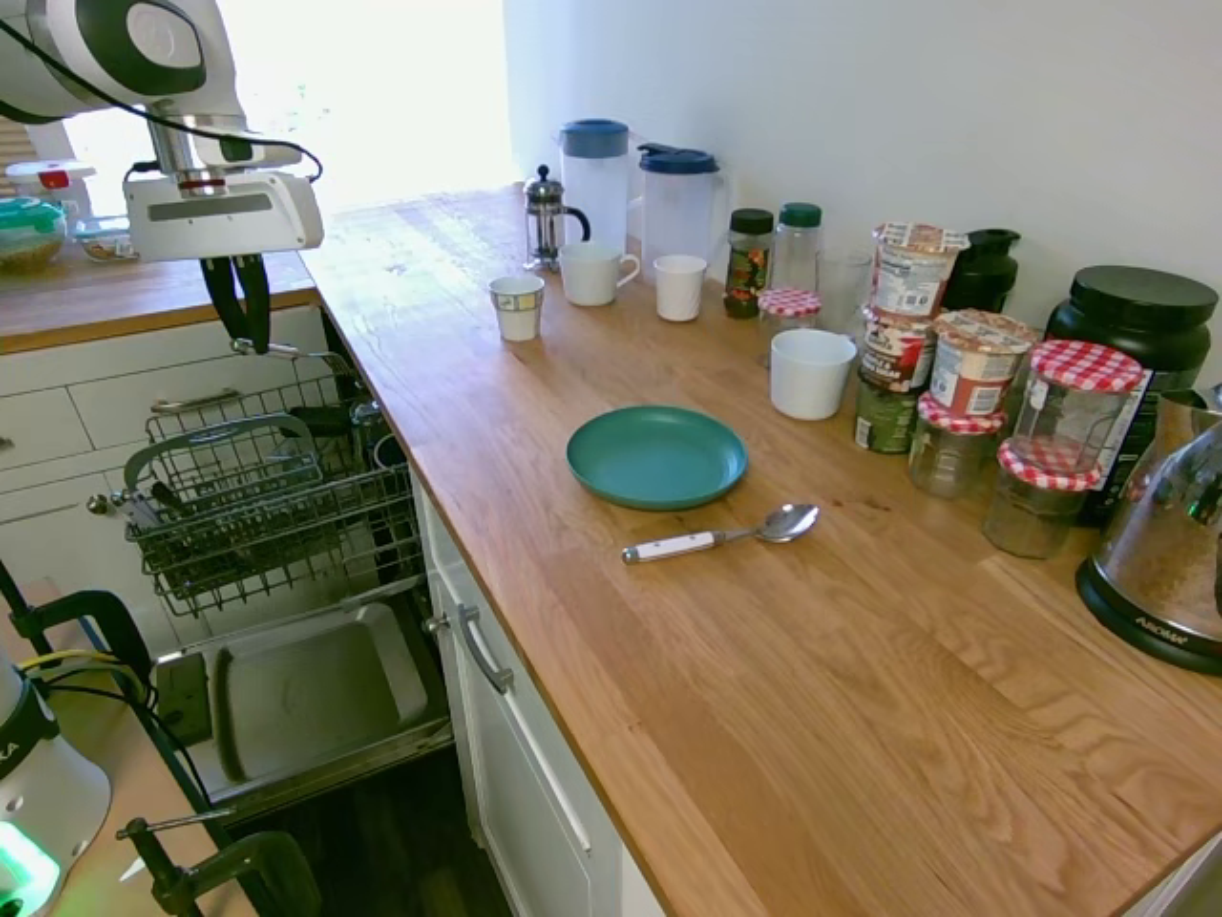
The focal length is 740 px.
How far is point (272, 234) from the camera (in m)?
0.713
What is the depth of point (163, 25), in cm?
60.8
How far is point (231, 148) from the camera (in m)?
0.679
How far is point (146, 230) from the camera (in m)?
0.745
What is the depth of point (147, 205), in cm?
73.8
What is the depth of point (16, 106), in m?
0.623
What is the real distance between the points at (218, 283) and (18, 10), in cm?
25.3
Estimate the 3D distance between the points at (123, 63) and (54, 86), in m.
0.068
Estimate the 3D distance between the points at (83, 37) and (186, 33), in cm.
8.4
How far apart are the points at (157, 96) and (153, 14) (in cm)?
6.1
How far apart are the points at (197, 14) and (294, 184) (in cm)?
15.8
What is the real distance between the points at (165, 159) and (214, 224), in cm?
6.6
